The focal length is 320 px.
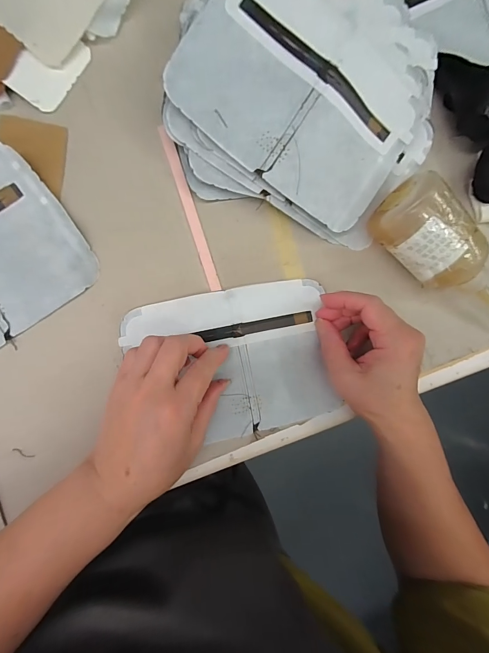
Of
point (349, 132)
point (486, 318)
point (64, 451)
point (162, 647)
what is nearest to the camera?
point (162, 647)

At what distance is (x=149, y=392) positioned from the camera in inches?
8.61

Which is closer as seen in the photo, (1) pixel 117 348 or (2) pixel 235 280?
(1) pixel 117 348

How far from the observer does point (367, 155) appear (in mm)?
293

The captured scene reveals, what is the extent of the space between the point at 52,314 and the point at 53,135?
150mm

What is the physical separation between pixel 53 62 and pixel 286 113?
0.196 metres

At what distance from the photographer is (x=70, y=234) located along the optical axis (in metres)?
0.267

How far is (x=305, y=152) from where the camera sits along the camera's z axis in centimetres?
28.0

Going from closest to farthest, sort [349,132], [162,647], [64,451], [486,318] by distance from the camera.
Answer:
[162,647]
[64,451]
[349,132]
[486,318]

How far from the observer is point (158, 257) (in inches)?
11.40

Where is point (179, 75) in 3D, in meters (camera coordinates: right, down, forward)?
(-0.051, -0.193, 0.257)

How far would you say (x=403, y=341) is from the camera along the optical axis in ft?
0.841

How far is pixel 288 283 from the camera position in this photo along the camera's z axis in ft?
1.005

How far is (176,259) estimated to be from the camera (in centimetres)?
29.2

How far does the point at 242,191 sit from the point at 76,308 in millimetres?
176

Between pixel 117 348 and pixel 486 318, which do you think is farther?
pixel 486 318

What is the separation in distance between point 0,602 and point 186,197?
0.319 meters

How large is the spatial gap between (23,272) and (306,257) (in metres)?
0.249

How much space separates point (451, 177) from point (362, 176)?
0.397 ft

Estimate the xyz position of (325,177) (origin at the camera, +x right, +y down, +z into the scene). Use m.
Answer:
(0.069, -0.127, 0.285)

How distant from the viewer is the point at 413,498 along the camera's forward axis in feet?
0.932

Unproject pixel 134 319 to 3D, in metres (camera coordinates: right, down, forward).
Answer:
(-0.096, -0.006, 0.276)
